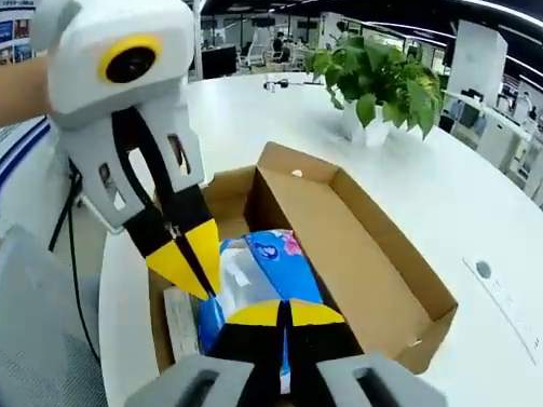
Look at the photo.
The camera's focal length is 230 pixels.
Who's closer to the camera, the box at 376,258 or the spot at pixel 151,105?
spot at pixel 151,105
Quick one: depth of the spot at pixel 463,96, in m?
2.200
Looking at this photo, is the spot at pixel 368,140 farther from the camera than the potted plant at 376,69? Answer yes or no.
yes
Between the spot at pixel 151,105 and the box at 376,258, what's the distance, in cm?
28.5
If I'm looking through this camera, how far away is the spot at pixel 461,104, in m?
2.736
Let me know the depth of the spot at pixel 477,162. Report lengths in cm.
54.8
